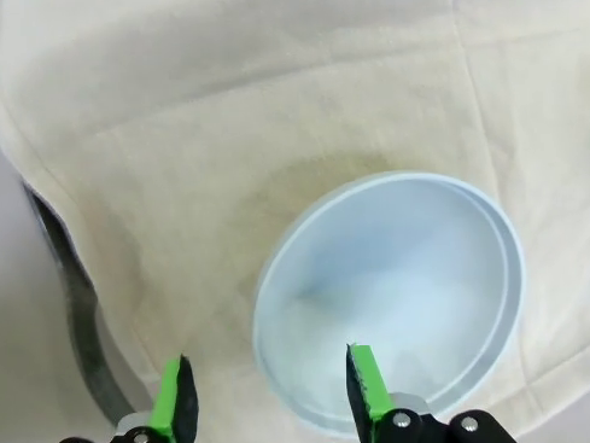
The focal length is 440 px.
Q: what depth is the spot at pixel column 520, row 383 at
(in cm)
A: 25.2 cm
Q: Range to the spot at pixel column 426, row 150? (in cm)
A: 20.2 cm
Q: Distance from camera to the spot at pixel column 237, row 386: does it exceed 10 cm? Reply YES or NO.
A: YES
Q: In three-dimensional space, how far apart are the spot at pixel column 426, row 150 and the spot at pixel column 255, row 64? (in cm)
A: 8.9 cm
